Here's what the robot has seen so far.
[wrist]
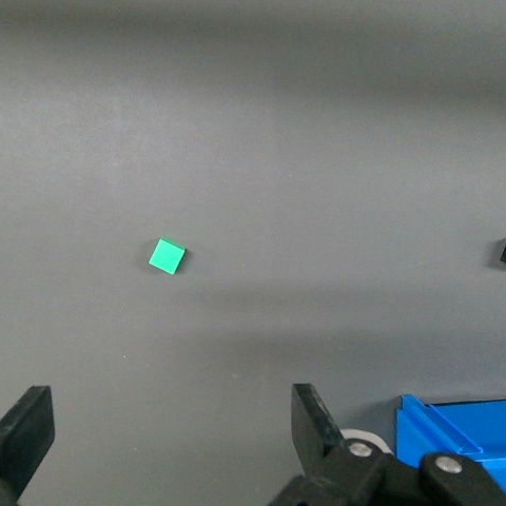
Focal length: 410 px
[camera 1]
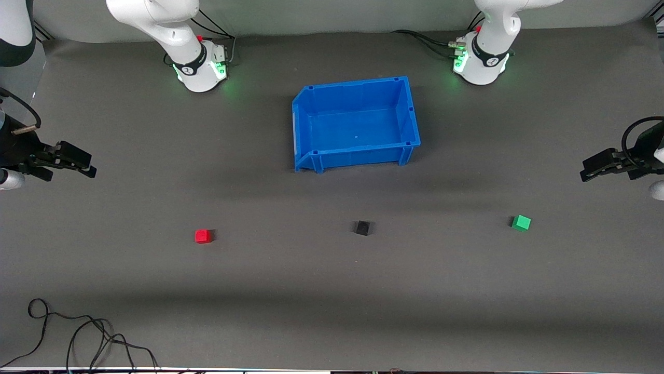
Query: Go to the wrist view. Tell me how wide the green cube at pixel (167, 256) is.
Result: 4.3 centimeters.
